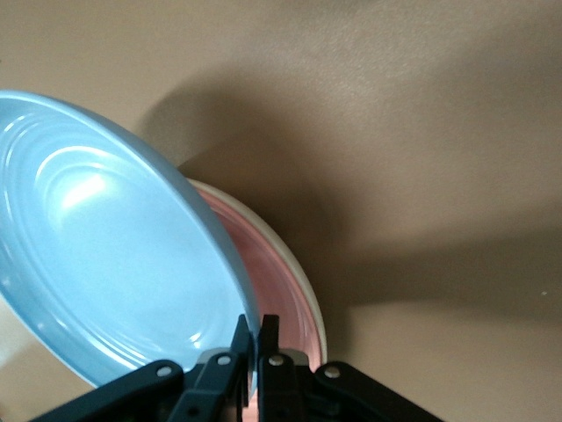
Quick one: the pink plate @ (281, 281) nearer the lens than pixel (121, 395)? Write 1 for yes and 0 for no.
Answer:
0
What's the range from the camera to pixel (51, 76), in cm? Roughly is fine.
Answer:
About 25cm.
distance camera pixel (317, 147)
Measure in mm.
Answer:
About 174mm.
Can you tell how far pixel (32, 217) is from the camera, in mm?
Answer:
About 198mm.
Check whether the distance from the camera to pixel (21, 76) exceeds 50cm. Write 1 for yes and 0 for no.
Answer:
0
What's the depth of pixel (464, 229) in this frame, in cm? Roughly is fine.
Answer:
About 16cm.
